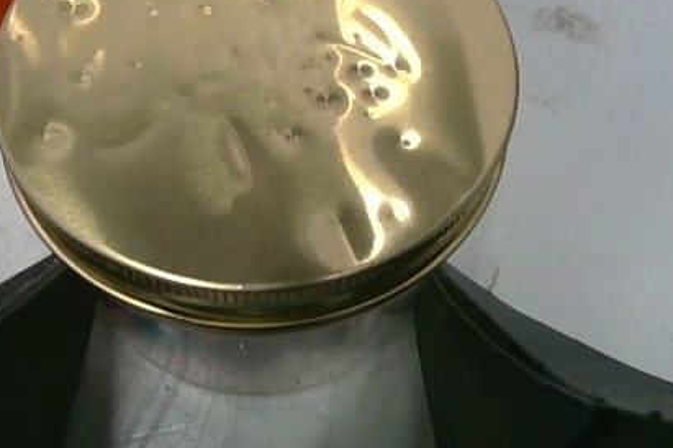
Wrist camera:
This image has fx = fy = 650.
### What's the left-right separation from the fingertips to the round gold lid?
right 0.002 meters

